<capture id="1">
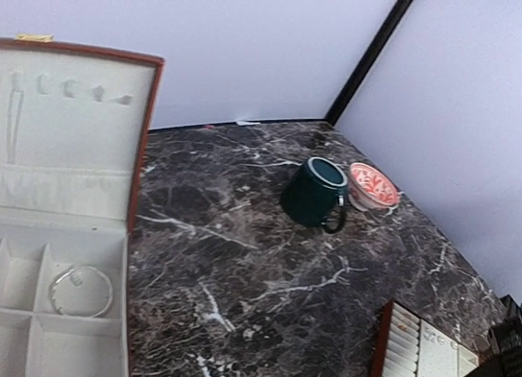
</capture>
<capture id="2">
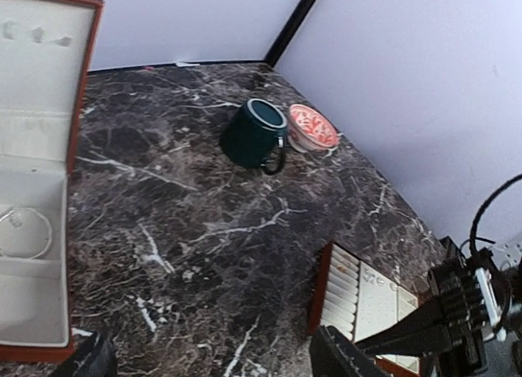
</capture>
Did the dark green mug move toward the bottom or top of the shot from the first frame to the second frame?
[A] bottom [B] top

[B] top

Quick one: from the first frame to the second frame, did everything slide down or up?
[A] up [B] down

[A] up

